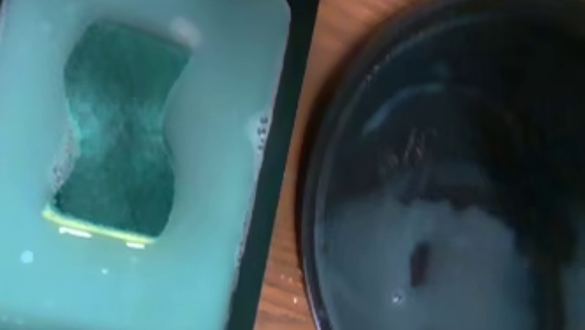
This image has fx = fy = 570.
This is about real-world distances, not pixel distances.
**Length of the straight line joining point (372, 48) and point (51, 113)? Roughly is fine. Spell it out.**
twenty-one centimetres

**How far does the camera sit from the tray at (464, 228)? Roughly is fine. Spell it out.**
forty centimetres

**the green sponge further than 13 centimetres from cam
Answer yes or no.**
yes

